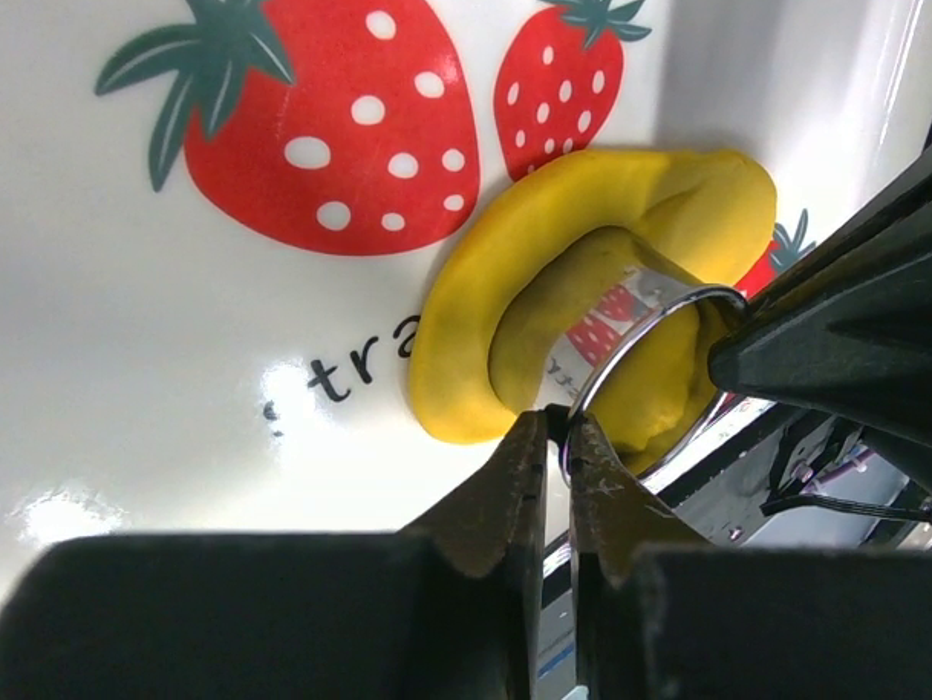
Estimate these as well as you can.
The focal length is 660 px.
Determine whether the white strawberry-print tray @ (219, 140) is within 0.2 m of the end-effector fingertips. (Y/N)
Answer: Y
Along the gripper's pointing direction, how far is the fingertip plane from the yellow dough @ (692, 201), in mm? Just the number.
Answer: 58
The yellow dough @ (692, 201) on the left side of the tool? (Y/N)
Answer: N
